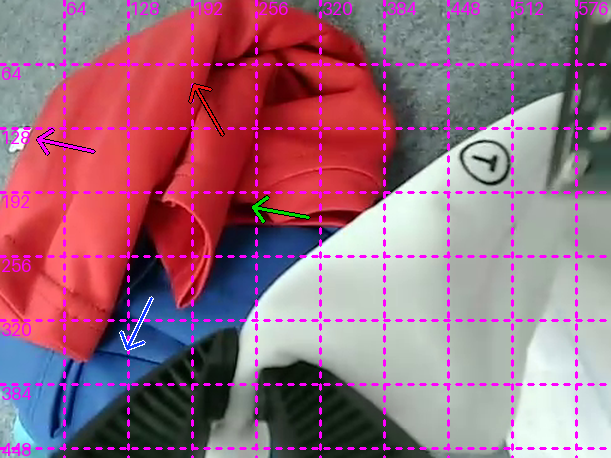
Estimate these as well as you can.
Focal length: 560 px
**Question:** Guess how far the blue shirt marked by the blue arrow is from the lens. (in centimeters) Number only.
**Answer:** 19.9

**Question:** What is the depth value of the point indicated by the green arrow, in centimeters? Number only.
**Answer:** 23.2

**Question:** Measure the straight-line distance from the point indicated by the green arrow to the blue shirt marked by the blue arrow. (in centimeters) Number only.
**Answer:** 7.5

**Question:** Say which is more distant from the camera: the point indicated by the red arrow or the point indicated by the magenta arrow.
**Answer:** point indicated by the magenta arrow

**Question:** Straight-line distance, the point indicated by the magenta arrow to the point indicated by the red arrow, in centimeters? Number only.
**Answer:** 11.3

